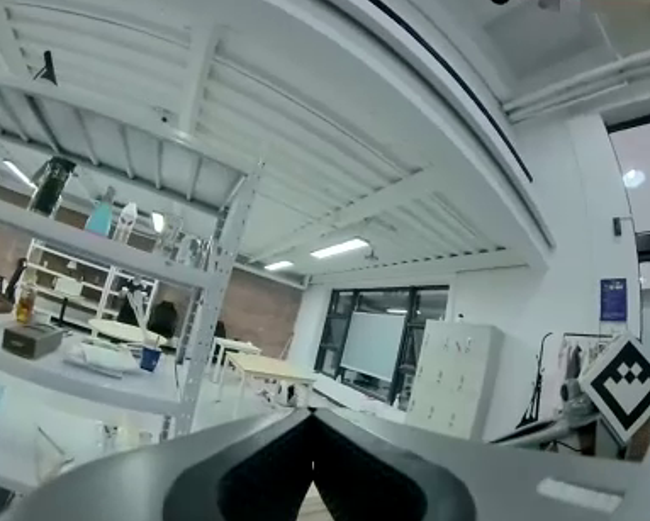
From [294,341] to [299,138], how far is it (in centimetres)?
444.7

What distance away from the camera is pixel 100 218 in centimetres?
66.6

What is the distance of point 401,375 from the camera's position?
13.437 feet

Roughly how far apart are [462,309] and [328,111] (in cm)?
307.0

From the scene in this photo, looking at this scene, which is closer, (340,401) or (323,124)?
(323,124)

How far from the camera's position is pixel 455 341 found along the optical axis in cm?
285.8

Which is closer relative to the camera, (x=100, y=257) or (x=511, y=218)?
(x=100, y=257)

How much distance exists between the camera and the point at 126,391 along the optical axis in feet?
1.88

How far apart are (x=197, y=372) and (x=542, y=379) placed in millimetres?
3125

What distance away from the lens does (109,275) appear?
421.8 cm

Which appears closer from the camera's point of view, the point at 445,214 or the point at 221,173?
the point at 221,173

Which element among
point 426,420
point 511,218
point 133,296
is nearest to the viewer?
point 133,296

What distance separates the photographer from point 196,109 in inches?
70.89

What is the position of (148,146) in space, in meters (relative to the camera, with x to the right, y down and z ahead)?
(-0.674, -0.456, 0.838)

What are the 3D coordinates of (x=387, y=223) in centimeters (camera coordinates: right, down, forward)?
(80.6, -48.6, 326.7)

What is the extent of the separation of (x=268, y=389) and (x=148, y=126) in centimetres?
452.0

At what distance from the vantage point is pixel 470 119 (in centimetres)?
156.3

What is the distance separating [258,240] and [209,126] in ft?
9.84

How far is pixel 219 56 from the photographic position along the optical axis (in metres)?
1.44

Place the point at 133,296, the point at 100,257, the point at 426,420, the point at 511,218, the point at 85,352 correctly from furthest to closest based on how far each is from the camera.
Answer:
the point at 426,420 → the point at 511,218 → the point at 133,296 → the point at 85,352 → the point at 100,257

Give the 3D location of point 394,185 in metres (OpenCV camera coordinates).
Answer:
(0.689, -0.746, 2.488)

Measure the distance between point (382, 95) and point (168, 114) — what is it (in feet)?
6.30

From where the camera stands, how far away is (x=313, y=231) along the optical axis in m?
3.82
